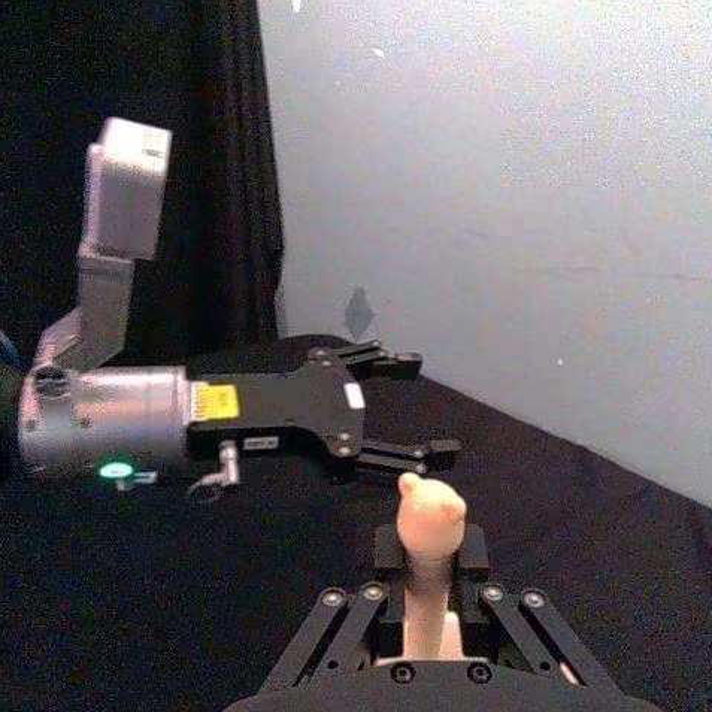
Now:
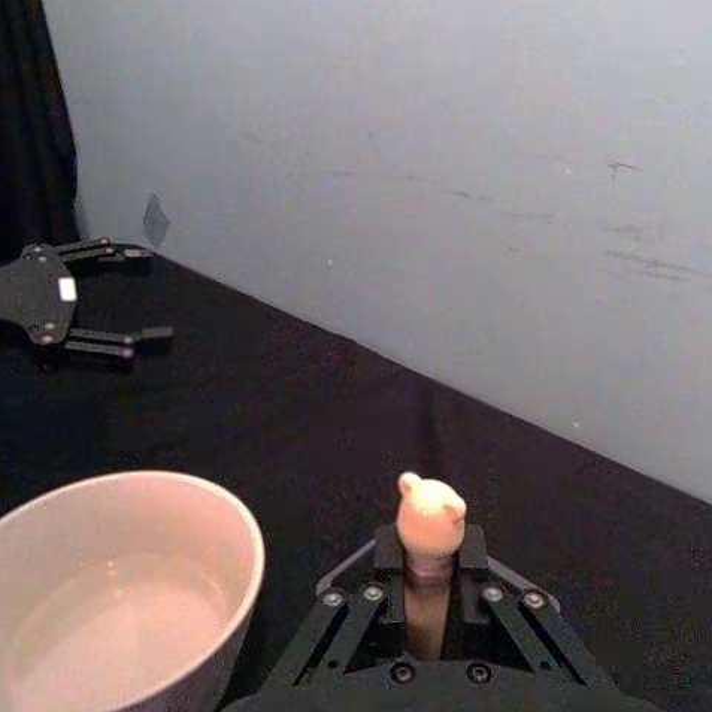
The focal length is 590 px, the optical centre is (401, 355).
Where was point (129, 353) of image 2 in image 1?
[421, 468]
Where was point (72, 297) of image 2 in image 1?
[360, 405]
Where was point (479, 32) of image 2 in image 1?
out of view
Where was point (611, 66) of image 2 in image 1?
out of view
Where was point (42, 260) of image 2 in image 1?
[326, 364]
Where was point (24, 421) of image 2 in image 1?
[269, 522]
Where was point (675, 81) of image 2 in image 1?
out of view
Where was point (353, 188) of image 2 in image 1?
[595, 285]
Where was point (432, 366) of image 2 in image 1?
[686, 482]
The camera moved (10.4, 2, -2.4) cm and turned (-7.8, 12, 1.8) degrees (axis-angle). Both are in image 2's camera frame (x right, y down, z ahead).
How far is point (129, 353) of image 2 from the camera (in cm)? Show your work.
Match in image 1: (421, 468)
Lens distortion: small
With the camera's turn undone = (421, 468) rotated by (7.8, -12, -1.8) degrees = (299, 388)
Disparity in x = 299 - 129 = 170 px
Pixels from centre = 299 - 401 = -102 px
Depth = (focal length * move right - pixels from centre * move ahead) / disparity = (590 * 10.4 - (-102) * (-2.4)) / 170 = (6136 - 244.8) / 170 = 5891.2 / 170 = 34.7 cm
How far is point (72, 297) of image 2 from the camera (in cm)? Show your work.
Match in image 1: (360, 405)
Lens distortion: small
With the camera's turn undone = (360, 405) rotated by (7.8, -12, -1.8) degrees = (233, 328)
Disparity in x = 233 - 72 = 161 px
Pixels from centre = 233 - 401 = -168 px
Depth = (focal length * move right - pixels from centre * move ahead) / disparity = (590 * 10.4 - (-168) * (-2.4)) / 161 = (6136 - 403.2) / 161 = 5732.8 / 161 = 35.6 cm
